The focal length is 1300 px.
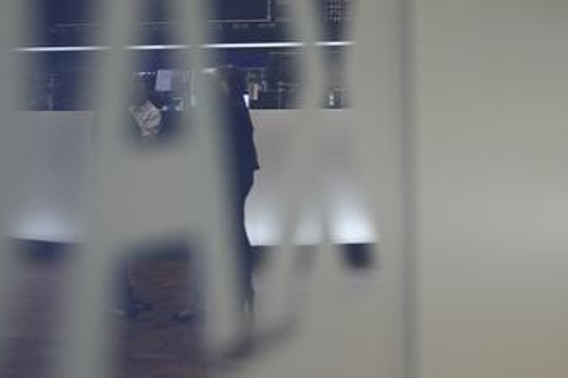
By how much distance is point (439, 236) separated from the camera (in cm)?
78

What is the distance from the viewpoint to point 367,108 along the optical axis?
0.63 meters

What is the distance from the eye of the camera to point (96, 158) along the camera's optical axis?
373mm

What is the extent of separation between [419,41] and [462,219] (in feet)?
0.59

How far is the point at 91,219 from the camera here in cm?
37

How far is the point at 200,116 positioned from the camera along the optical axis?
45 centimetres

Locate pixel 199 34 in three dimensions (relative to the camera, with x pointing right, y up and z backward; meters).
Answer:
(-0.03, 0.05, -0.43)

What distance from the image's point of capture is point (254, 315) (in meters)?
0.50

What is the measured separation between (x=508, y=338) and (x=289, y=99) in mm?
593

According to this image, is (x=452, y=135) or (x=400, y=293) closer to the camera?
(x=400, y=293)

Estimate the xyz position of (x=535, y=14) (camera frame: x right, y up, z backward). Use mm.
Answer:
(247, 172, -1261)

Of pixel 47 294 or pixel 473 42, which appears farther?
pixel 473 42

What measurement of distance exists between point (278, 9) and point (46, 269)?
0.64 feet

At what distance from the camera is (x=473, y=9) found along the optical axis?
2.94 ft

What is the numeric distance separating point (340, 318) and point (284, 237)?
0.09 meters

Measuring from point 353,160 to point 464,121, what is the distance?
0.27 m

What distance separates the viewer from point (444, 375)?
81 centimetres

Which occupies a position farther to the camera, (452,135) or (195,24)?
(452,135)

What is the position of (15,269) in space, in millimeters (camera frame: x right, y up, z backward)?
(-68, -20, -333)

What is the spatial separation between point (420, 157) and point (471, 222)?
0.18 meters

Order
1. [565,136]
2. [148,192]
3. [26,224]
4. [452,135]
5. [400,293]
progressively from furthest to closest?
[565,136], [452,135], [400,293], [148,192], [26,224]

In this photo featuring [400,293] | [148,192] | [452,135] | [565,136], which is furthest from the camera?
[565,136]

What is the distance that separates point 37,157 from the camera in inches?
13.5
